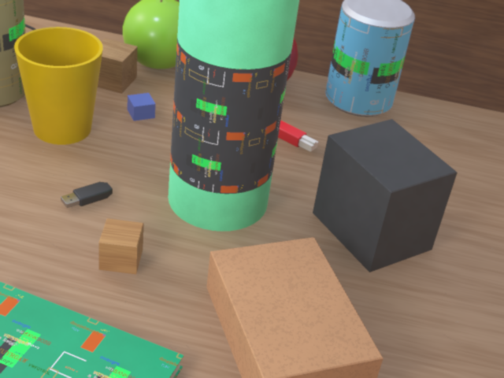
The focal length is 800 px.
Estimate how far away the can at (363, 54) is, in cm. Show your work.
Real span ≈ 7.1 cm
Endpoints: (334, 49), (403, 62)
Span in pixels = √((403 − 334)² + (62 − 49)²) = 70 px
Depth = focal length × real span / span in pixels = 800 × 7.1 / 70 = 81.1 cm
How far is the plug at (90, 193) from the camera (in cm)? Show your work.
Real span ≈ 4.4 cm
Endpoints: (62, 202), (111, 187)
Span in pixels = √((111 − 62)² + (202 − 187)²) = 51 px
Depth = focal length × real span / span in pixels = 800 × 4.4 / 51 = 69.0 cm
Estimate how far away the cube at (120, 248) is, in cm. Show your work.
Real span ≈ 4.0 cm
Endpoints: (117, 272), (124, 220)
Span in pixels = √((124 − 117)² + (272 − 220)²) = 52 px
Depth = focal length × real span / span in pixels = 800 × 4.0 / 52 = 61.5 cm
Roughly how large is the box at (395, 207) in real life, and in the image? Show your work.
Real span ≈ 12.0 cm
Endpoints: (325, 150), (435, 239)
Span in pixels = √((435 − 325)² + (239 − 150)²) = 141 px
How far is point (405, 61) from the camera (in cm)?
113.3
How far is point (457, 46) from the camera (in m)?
1.103
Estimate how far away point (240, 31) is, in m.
0.561
